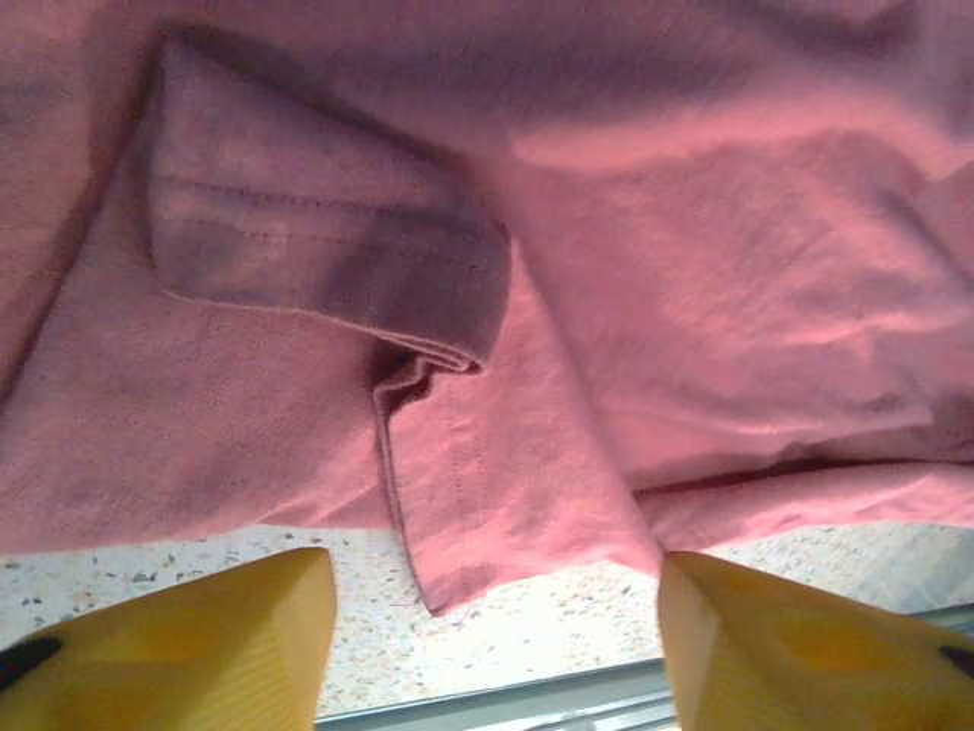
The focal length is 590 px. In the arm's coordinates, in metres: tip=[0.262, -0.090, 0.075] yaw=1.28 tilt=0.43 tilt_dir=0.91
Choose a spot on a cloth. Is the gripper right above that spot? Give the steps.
Cloth: pixel (536, 288)
Going straight down, the gripper lands at: (404, 391)
Error right in the picture ~ 0.037 m
Error up in the picture ~ 0.013 m
Picture right, in the arm's axes = (cos(yaw), sin(yaw)) = (cos(1.28), sin(1.28)) = (0.287, 0.958)
Picture up, in the arm's axes = (-sin(yaw), cos(yaw)) = (-0.958, 0.287)
Move = error right * picture right + error up * picture up = 0.037 * (0.287, 0.958) + 0.013 * (-0.958, 0.287) = (-0.002, 0.039) m
New position = tip + move = (0.262, -0.090) + (-0.002, 0.039) = (0.260, -0.051) m
Length of the move = sqrt((-0.002)**2 + 0.039**2) = 0.039 m
Lined up (within 0.02 m)? 0.039 >= 0.02, so no
